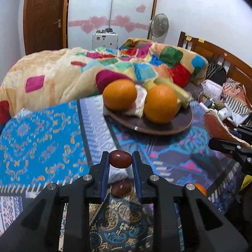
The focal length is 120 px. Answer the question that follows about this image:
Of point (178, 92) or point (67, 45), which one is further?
point (67, 45)

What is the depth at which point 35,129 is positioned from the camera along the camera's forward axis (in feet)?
0.599

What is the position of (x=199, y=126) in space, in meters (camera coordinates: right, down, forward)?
(0.167, 0.002, 0.235)

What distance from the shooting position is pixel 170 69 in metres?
0.597

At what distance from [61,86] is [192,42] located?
5.285ft

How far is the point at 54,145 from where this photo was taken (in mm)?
168

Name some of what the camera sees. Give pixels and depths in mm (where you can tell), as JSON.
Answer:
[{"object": "pomelo wedge", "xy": [220, 126], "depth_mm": 121}, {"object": "oranges", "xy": [159, 106], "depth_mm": 174}, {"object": "plate", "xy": [148, 128]}, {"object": "bananas", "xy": [178, 90], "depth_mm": 240}]

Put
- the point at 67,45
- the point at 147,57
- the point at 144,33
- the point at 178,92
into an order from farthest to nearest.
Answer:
the point at 144,33 → the point at 67,45 → the point at 147,57 → the point at 178,92

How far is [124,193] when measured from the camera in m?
0.128

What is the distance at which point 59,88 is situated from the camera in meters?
0.377

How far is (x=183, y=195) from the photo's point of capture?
0.207ft

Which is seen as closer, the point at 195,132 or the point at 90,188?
the point at 90,188

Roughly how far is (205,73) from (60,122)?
86.8 centimetres

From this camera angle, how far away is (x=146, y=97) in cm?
19.0

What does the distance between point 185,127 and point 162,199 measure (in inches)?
6.41

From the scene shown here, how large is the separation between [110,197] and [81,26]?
208.8 cm

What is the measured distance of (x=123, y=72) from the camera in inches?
19.50

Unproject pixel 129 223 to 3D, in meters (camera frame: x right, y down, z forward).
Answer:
(0.005, 0.111, 0.102)
